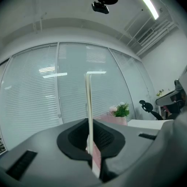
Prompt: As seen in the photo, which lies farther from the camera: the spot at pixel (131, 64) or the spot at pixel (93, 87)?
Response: The spot at pixel (131, 64).

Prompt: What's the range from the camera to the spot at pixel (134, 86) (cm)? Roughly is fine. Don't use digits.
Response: One hundred five centimetres.

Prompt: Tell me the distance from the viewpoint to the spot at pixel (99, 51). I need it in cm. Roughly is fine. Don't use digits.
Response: Ninety-four centimetres.

